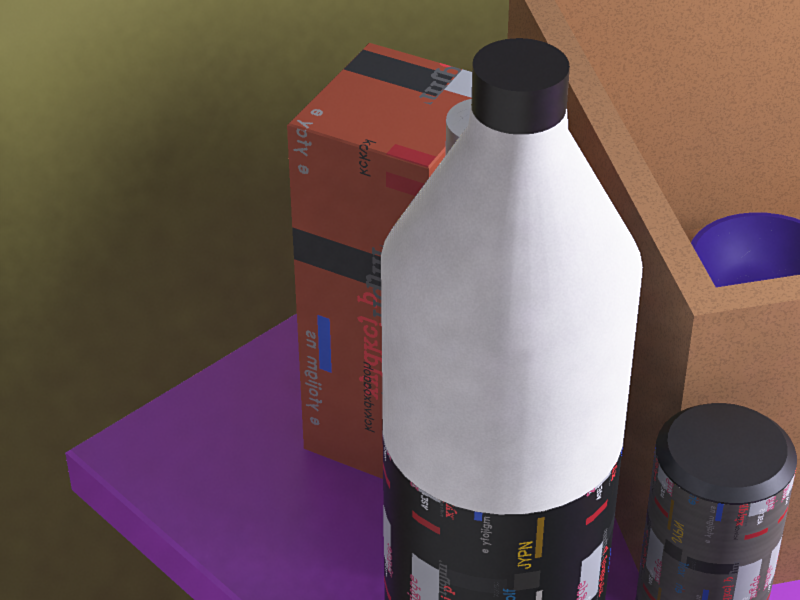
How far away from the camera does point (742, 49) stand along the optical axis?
0.912 metres

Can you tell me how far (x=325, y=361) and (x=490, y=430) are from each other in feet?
0.753

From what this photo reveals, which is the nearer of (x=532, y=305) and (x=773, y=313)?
(x=532, y=305)

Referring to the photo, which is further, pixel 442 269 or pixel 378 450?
pixel 378 450

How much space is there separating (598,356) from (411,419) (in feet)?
0.231

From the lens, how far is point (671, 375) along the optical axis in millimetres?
713

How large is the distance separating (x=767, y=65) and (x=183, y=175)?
365 millimetres

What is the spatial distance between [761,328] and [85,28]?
1.485 ft

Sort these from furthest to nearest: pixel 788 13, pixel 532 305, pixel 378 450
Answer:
1. pixel 788 13
2. pixel 378 450
3. pixel 532 305

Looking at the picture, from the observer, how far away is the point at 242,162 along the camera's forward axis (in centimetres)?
112.0

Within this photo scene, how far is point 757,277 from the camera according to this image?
94.7cm

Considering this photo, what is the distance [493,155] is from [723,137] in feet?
1.370

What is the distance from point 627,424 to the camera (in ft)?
2.573

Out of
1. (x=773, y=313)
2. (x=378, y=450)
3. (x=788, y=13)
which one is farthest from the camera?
(x=788, y=13)

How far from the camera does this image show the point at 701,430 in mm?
680

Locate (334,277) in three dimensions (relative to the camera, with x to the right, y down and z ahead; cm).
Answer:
(-2.9, -1.0, 77.7)

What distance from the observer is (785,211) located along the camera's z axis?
991mm

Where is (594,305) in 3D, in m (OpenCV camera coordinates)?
(0.062, 0.002, 0.573)

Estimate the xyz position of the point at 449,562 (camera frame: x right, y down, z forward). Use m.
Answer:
(0.018, 0.094, 0.642)

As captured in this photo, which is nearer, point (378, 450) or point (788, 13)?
point (378, 450)

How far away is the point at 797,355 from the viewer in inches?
27.66

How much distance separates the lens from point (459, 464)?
608 millimetres

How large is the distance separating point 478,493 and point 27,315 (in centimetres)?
50.5
